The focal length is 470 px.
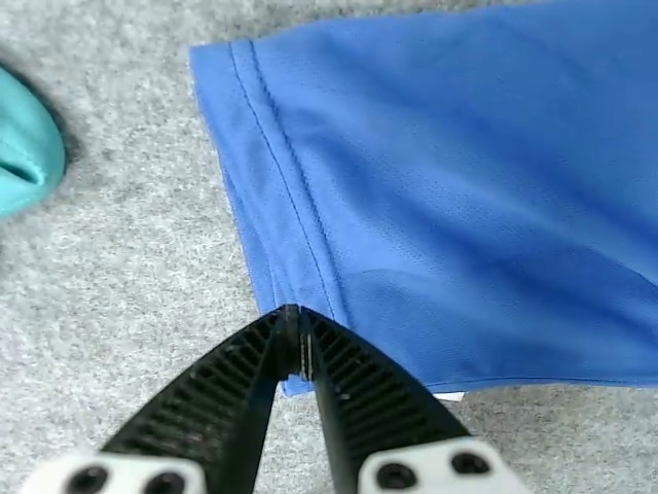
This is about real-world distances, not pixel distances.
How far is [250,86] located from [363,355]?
0.09 m

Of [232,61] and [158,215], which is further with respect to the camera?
[158,215]

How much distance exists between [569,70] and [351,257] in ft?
0.30

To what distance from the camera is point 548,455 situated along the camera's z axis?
0.23 metres

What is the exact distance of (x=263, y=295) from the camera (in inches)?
7.25

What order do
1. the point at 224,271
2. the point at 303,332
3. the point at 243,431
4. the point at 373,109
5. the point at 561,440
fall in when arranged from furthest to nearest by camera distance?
the point at 561,440 → the point at 224,271 → the point at 373,109 → the point at 303,332 → the point at 243,431

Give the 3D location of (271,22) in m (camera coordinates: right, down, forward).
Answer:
(-0.014, -0.063, 0.137)

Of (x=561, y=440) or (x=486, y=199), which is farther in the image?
(x=561, y=440)

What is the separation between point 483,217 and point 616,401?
0.408ft

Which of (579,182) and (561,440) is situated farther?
(561,440)

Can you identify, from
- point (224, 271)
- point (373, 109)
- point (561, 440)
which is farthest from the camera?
point (561, 440)

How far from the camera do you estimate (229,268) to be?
7.06 inches

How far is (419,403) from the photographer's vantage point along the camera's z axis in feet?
0.29

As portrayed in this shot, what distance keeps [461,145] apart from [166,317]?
0.13m

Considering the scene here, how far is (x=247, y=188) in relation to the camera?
159 mm

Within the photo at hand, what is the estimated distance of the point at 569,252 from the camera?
174 millimetres

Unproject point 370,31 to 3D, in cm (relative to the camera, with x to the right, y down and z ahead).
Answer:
(1.5, -6.1, 13.7)

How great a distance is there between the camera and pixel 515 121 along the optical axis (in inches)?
5.92

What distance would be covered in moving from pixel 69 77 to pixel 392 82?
0.326 feet

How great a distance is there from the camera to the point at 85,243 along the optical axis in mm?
174

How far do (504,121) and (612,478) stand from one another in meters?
0.21

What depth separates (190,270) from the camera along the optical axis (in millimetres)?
180

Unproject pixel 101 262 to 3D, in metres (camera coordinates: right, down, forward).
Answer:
(-0.083, 0.008, 0.179)
